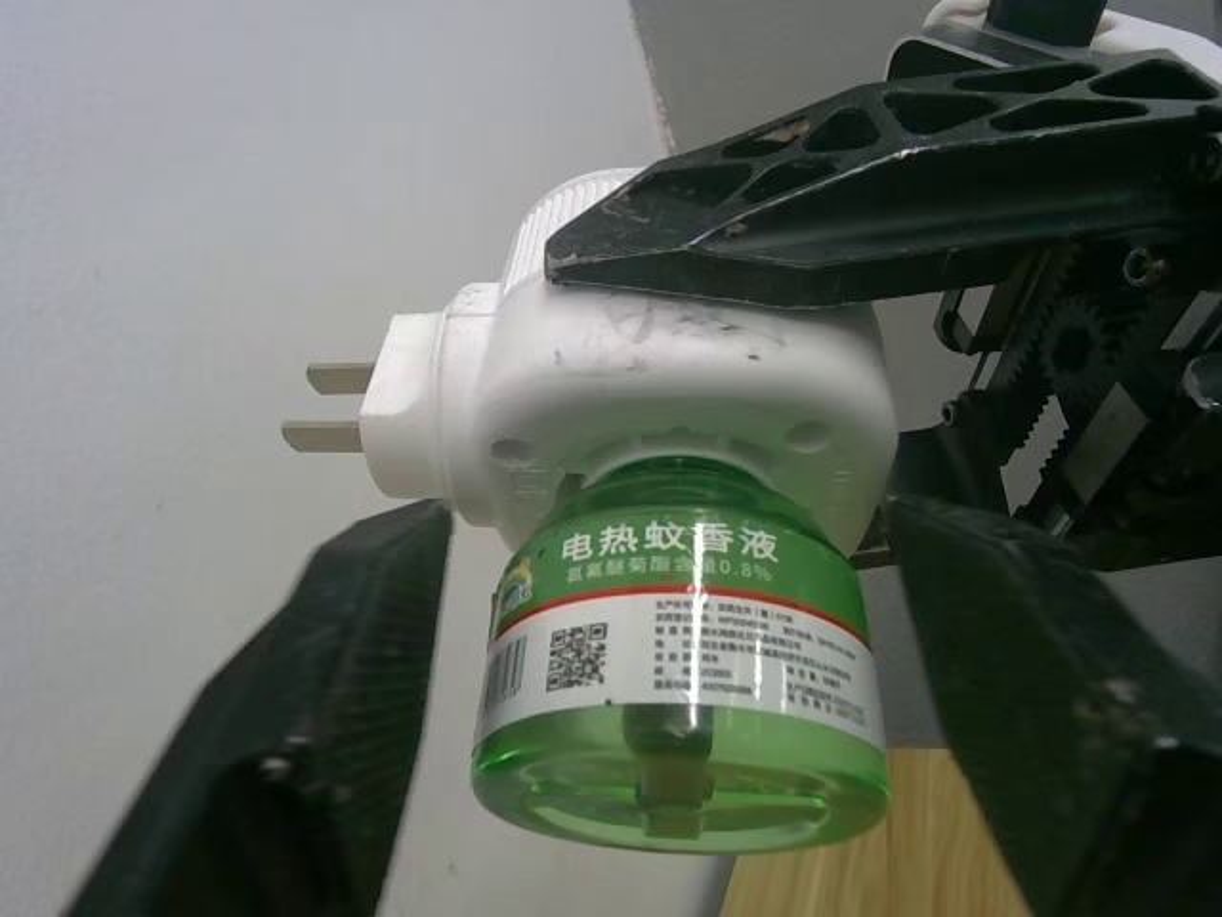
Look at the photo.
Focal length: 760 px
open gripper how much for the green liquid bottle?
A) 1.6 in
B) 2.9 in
A
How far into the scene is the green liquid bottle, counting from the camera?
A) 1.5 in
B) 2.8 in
B
